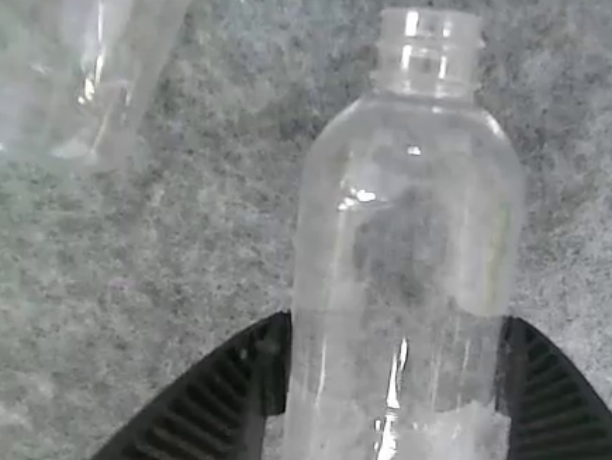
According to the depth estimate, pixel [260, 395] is 11.0 cm from the camera.
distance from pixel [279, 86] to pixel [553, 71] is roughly 5.8 cm
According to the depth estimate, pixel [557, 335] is 14.6 cm from the camera.
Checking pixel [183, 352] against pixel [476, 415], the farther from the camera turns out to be pixel [183, 352].
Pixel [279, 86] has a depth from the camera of 13.3 cm.
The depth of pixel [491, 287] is 12.5 cm.
